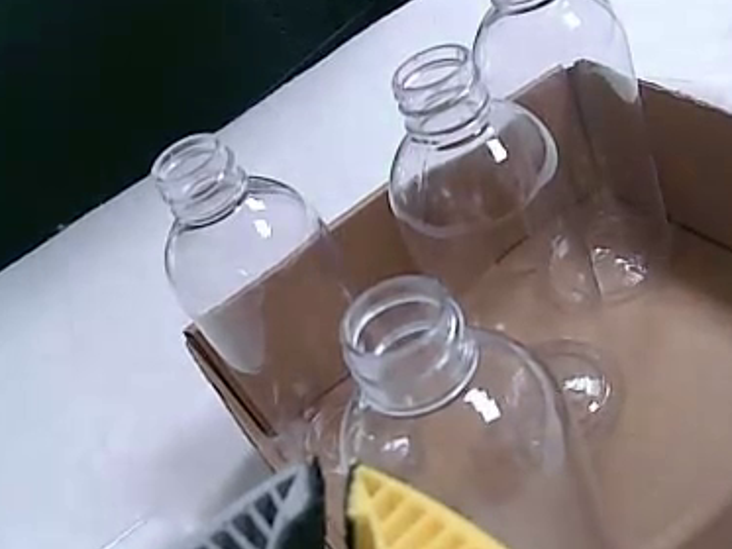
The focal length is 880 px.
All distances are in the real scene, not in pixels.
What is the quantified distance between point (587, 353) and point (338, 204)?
15.8cm

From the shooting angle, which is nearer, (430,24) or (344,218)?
(344,218)

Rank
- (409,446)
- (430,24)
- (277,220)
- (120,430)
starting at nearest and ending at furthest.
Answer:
(409,446) < (277,220) < (120,430) < (430,24)

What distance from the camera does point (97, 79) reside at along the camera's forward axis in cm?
59.1

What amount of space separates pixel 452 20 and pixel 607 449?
30.2 centimetres

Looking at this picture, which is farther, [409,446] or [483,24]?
[483,24]

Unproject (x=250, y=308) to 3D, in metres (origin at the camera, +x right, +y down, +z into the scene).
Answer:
(-0.032, 0.010, 0.248)

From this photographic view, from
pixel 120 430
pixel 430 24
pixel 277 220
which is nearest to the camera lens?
pixel 277 220

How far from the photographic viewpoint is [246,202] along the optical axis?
237mm

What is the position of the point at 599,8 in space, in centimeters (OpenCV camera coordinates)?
(6.8, -7.7, 26.0)

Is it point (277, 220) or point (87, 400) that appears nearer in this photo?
point (277, 220)

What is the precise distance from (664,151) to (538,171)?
0.095 meters

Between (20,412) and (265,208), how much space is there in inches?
8.07

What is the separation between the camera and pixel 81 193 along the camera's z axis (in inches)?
24.51

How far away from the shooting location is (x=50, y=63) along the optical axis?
1.876 ft

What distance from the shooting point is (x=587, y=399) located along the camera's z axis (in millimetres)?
271

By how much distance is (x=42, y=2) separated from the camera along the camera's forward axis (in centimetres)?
55.1

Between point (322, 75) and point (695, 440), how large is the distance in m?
0.323

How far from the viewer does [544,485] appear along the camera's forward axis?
0.550 ft

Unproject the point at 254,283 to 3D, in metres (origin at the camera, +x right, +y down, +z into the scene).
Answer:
(-0.031, 0.002, 0.243)

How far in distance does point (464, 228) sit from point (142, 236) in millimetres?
264

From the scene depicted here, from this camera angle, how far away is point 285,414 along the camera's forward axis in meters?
0.294

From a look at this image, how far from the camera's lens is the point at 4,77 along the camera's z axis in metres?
0.563
